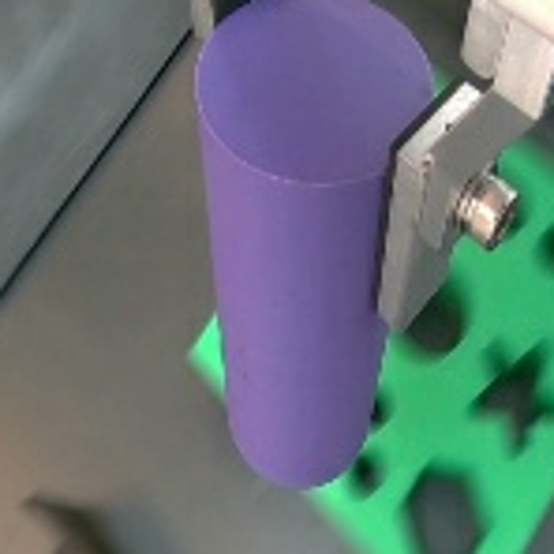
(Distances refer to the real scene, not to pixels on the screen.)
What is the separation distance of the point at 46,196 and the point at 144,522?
0.769 feet

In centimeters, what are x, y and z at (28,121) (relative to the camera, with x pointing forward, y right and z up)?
(51.5, -21.4, 10.0)

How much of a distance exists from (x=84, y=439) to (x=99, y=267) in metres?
0.112

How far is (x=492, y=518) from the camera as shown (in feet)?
1.124

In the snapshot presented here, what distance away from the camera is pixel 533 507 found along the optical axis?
1.112ft

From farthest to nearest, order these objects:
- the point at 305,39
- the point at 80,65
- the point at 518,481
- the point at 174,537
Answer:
the point at 80,65
the point at 174,537
the point at 518,481
the point at 305,39

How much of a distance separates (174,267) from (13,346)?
15.1 centimetres

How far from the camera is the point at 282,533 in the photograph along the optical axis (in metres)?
0.416

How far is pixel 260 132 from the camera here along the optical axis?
11.4cm

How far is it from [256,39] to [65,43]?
1.461 feet

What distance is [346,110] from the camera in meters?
0.117

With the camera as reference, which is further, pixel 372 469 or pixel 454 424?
pixel 372 469

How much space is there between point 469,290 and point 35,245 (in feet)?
1.231

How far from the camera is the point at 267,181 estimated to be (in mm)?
110

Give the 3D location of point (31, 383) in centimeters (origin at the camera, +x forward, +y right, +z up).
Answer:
(49.5, -20.6, -6.8)

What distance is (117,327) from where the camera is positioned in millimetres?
492

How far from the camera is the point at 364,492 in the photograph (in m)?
0.385

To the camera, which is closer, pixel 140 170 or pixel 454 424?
pixel 454 424

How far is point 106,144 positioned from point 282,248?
1.499 ft

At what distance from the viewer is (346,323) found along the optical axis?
13.7 centimetres

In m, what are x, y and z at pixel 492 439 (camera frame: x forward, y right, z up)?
(0.355, 0.134, -0.076)

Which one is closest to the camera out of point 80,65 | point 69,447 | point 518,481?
point 518,481

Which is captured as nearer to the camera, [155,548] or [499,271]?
[499,271]
